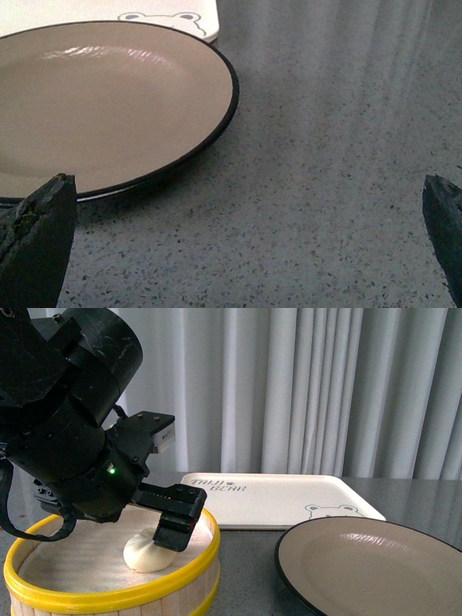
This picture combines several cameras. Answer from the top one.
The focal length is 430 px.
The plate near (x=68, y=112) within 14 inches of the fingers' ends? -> yes
